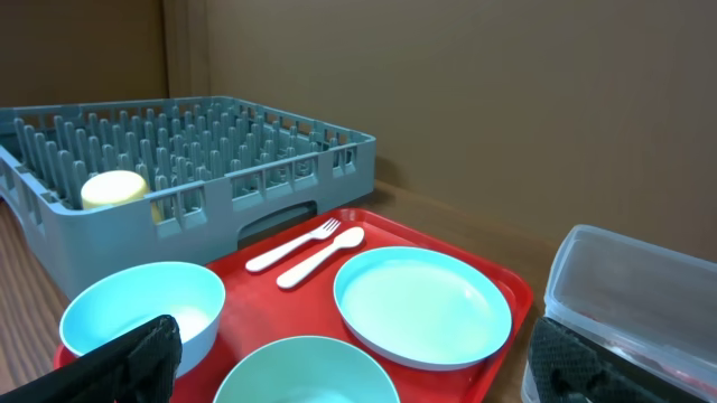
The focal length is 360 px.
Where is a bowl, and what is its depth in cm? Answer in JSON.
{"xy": [175, 289], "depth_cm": 34.4}
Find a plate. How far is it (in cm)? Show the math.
Position in the image: (424, 309)
Edges: (335, 280), (508, 337)
Size in the image = √((508 − 335)² + (337 − 280)²) = 182 px
True size ≈ 18.0 cm
Distance = focal length × true size ÷ size in the image = 360 × 18.0 ÷ 182 = 35.6 cm
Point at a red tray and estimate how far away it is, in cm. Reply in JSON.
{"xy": [270, 314], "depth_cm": 36.4}
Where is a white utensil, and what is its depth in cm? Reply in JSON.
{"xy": [350, 239], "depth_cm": 49.6}
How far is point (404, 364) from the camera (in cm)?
31.1
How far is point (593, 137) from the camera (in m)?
0.507
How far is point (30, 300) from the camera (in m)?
0.351
